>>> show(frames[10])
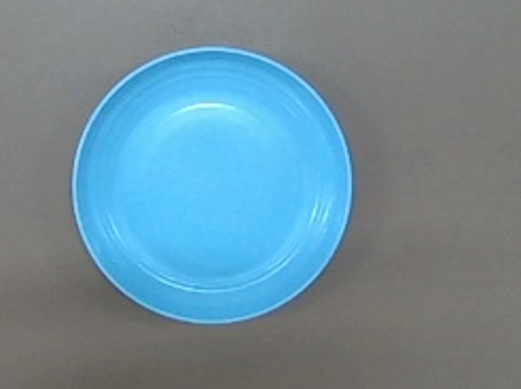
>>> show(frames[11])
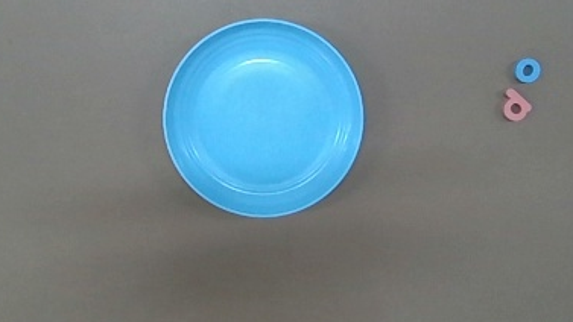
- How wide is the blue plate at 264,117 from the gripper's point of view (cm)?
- About 19.8 cm
